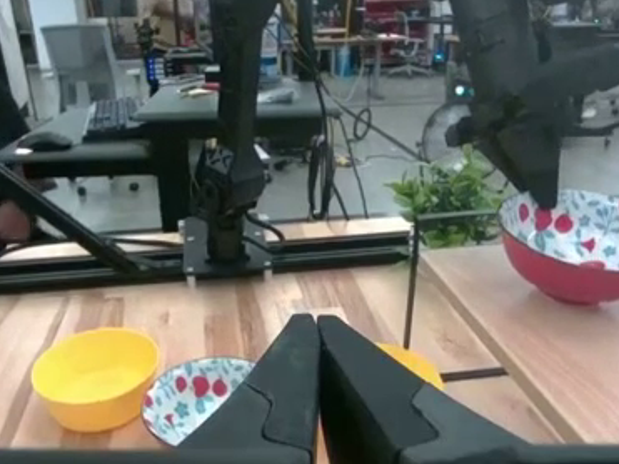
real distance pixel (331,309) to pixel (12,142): 941 mm.
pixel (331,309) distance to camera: 689 mm.
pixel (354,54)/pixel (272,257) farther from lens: Pixel (354,54).
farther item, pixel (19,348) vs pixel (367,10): Pixel (367,10).
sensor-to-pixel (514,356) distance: 357 mm.
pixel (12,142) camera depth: 1211 mm.
